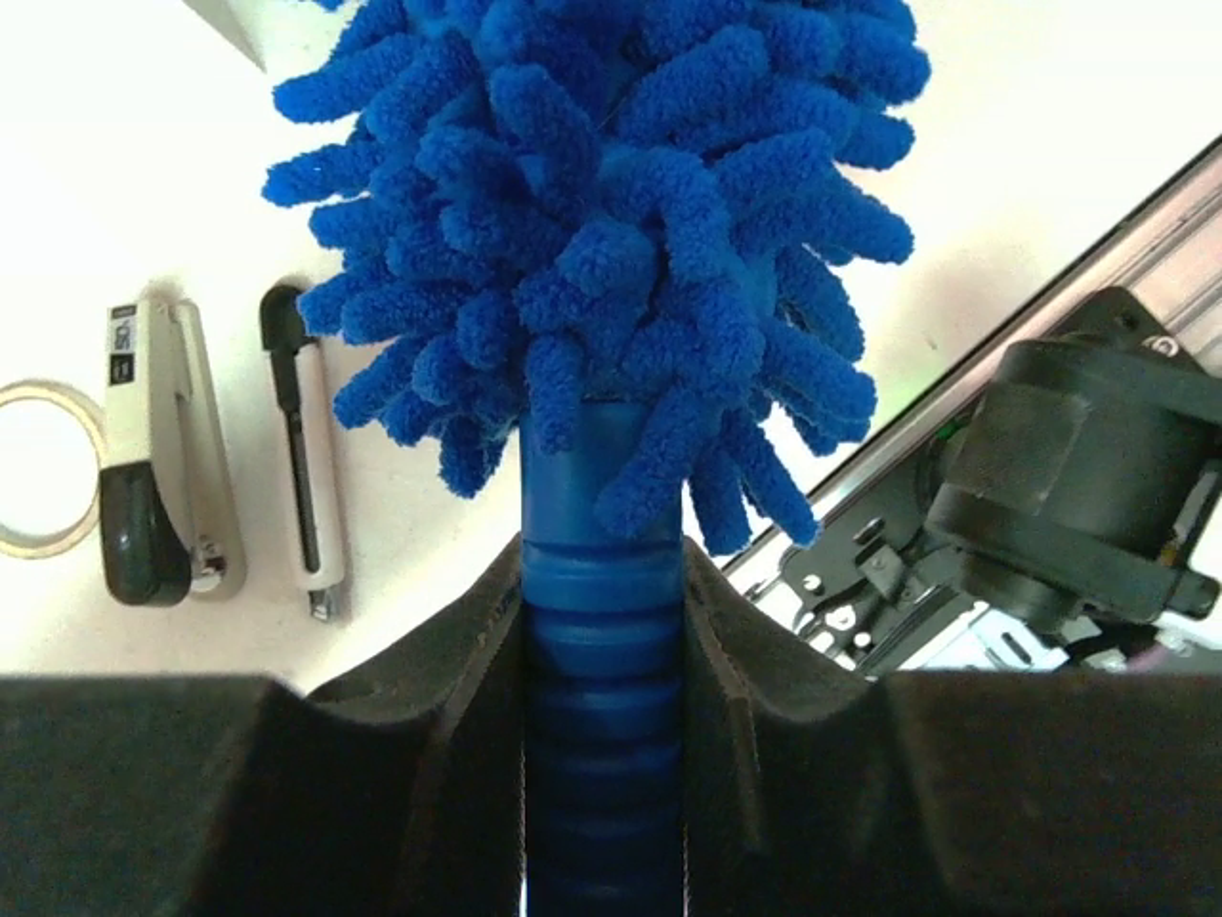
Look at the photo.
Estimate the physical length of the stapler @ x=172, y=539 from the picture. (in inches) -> 5.8 in
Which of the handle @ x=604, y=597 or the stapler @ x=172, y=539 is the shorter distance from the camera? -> the handle
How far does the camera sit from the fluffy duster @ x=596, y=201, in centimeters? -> 9.6 cm
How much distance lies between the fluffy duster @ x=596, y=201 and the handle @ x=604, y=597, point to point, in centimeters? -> 5.3 cm
